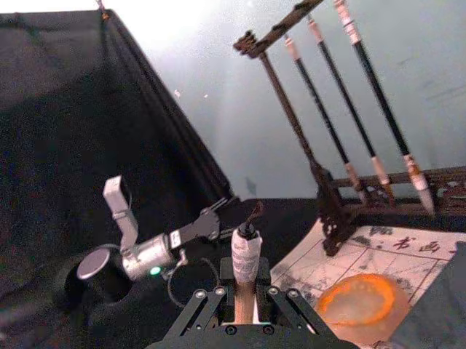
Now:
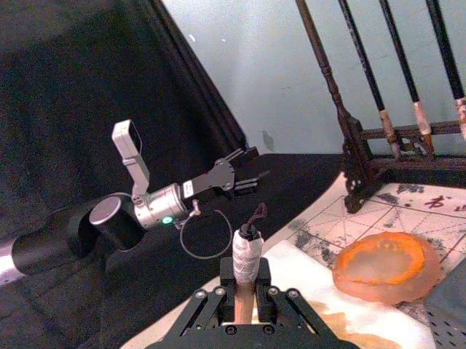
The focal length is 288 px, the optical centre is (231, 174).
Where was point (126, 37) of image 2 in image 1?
[116, 97]
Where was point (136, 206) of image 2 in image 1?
[124, 258]
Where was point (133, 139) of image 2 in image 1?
[124, 195]
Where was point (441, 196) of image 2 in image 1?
[407, 237]
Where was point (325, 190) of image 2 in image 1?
[306, 235]
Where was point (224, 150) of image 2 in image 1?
[210, 199]
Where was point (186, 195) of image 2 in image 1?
[173, 245]
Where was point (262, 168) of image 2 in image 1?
[247, 215]
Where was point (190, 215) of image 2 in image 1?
[177, 265]
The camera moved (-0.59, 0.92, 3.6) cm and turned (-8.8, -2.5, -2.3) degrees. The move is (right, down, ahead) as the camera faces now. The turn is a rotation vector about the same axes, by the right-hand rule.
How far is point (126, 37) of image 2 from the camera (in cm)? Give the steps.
In image 1: (116, 97)
Lens distortion: small
Without the rotation = (116, 97) rotated by (8.8, 2.5, 2.3) degrees = (129, 44)
Disparity in y = 44 - 37 = 7 px, too small to triangulate
Depth by eye ~ 95.7 cm
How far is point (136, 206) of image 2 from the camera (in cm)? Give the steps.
In image 1: (124, 258)
Lens distortion: small
Without the rotation = (124, 258) rotated by (8.8, 2.5, 2.3) degrees = (139, 207)
Disparity in x = 139 - 136 = 3 px, too small to triangulate
Depth by eye ~ 46.9 cm
